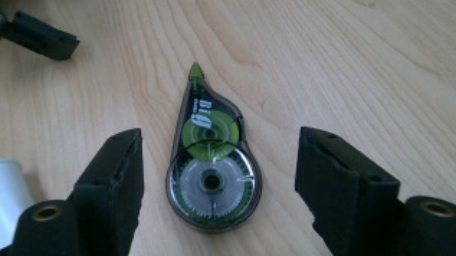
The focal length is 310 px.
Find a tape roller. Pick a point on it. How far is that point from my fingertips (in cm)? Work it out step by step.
Where the fingertips would meet: at (218, 146), depth ~ 11.2 cm
Tape roller: at (213, 177), depth ~ 15.9 cm
Ahead = object depth - fingertip depth = 15.9 - 11.2 = 4.7 cm
Right of the fingertips ~ 0.1 cm
Down from the fingertips ~ 1.9 cm
Distance = sqrt(ahead**2 + right**2 + down**2) = sqrt(4.7**2 + 0.1**2 + 1.9**2) = 5.1 cm
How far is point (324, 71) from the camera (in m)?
0.198
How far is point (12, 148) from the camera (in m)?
0.193
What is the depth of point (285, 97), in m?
0.193
